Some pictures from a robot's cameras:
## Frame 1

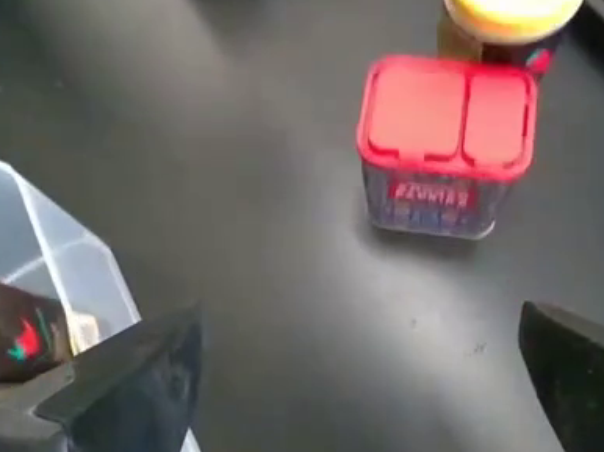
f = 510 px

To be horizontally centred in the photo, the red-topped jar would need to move left.
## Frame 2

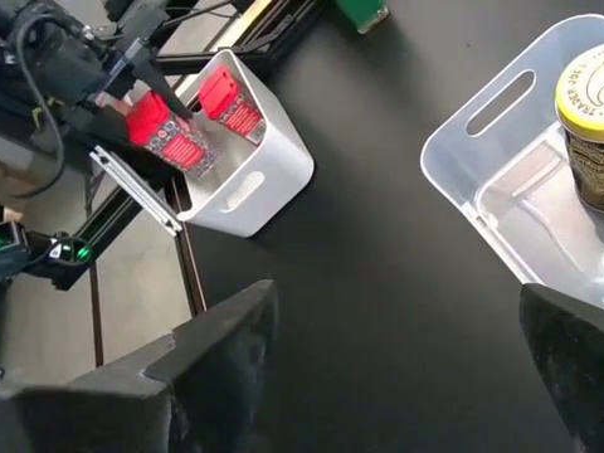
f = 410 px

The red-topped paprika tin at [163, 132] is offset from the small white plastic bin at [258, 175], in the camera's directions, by 100mm left, 45mm up and 13mm forward.
